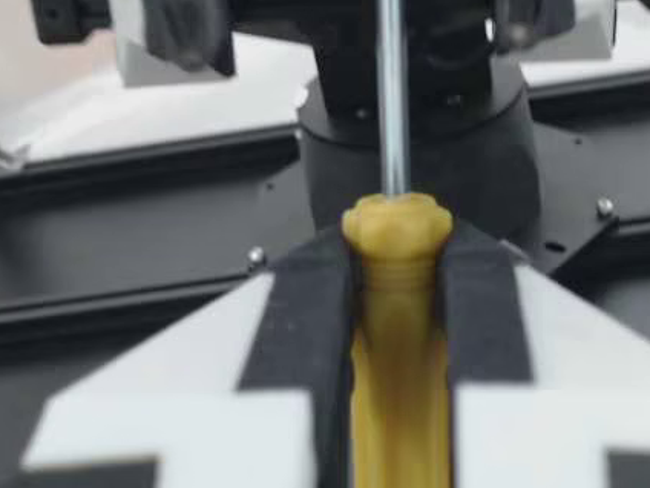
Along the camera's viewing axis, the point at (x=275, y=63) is 73.7 cm out.
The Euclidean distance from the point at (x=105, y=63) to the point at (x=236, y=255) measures 21.1 cm.
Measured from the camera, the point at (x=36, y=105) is 72.2 cm away.
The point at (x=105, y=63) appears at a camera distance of 72.0 cm.
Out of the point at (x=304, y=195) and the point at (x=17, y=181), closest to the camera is the point at (x=304, y=195).
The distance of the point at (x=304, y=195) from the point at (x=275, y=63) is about 18.8 cm.
